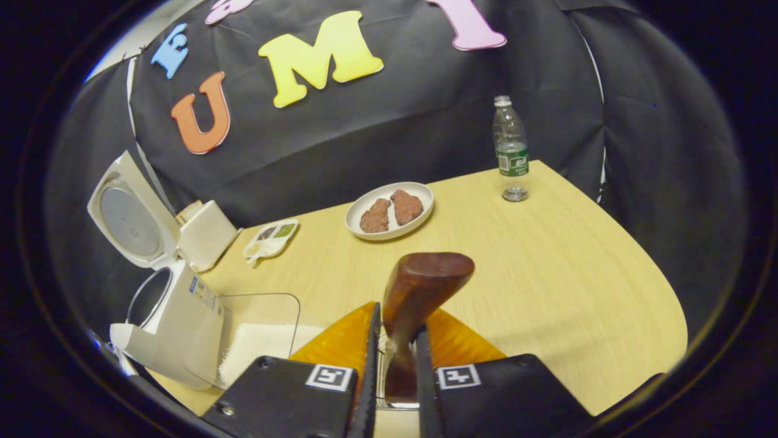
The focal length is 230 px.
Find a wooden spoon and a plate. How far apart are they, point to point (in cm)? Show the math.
Wooden spoon: at (437, 279), depth: about 7.5 cm
Plate: at (413, 187), depth: about 56.2 cm
Gap in the image plane: about 9.8 cm
Depth gap = 56.2 - 7.5 = 48.7 cm
Total distance = sqrt(gap in the image plane^2 + depth gap^2) = sqrt(9.8^2 + 48.7^2) = 49.7 cm
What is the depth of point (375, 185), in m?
0.718
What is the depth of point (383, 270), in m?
0.381
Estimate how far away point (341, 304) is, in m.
0.336
